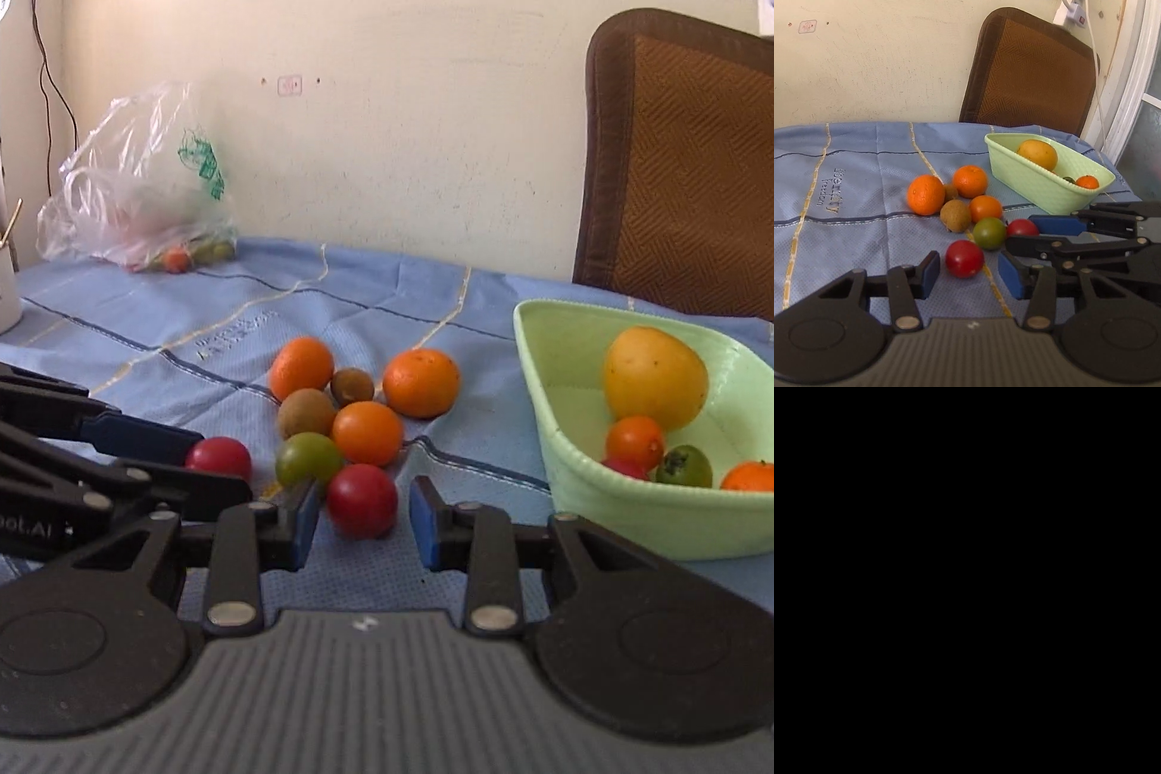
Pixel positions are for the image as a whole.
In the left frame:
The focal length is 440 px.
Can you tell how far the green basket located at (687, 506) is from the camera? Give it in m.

Approx. 0.116 m

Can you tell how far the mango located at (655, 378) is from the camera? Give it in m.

Approx. 0.191 m

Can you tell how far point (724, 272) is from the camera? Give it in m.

Approx. 0.296 m

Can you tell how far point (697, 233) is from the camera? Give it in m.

Approx. 0.294 m

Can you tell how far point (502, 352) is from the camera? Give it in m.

Approx. 0.316 m

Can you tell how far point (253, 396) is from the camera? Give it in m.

Approx. 0.249 m

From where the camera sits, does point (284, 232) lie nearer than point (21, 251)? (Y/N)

Y

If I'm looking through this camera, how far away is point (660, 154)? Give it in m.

Approx. 0.279 m

